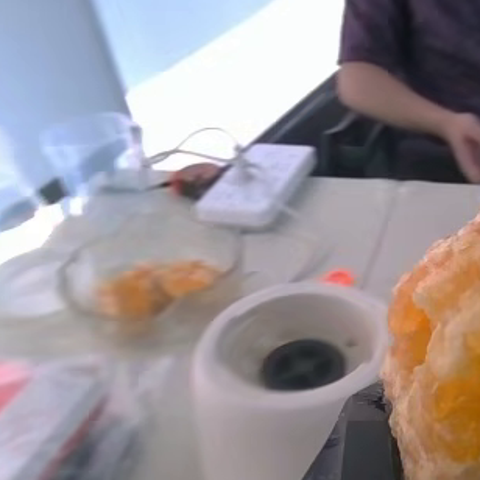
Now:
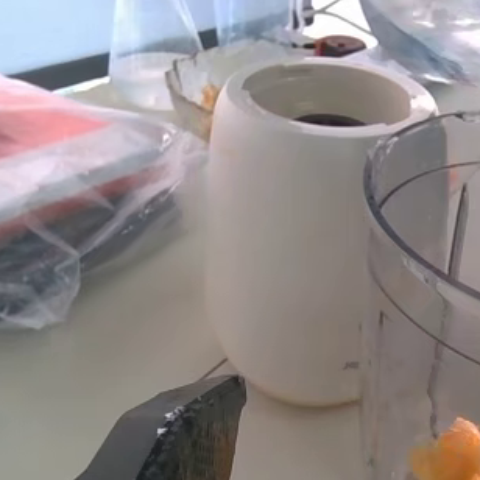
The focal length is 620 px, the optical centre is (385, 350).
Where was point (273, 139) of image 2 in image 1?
[273, 420]
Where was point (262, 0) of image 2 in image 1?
[102, 158]
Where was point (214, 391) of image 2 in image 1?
on the gripper
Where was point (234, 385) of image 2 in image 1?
on the gripper
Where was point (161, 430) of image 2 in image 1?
on the gripper
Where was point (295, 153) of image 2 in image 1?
[298, 426]
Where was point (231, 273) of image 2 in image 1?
out of view
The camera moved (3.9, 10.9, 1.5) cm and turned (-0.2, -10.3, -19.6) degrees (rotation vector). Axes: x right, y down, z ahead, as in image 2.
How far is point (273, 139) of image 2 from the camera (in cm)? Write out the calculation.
In image 1: (273, 420)
Lens distortion: small
Without the rotation = (273, 420) rotated by (0.2, 10.3, 19.6) degrees = (367, 394)
Disparity in y = 394 − 139 = 255 px
Pixels from centre = 394 − 350 = 44 px
Depth = (focal length × move down − pixels from centre × move ahead) ÷ disparity = (620 × 10.9 − 44 × 1.5) ÷ 255 = (6758 − 66) ÷ 255 = 6692 ÷ 255 = 26.2 cm
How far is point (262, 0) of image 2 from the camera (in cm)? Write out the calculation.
In image 1: (102, 158)
Lens distortion: too large to triangulate
Estimated depth ≈ 66.7 cm
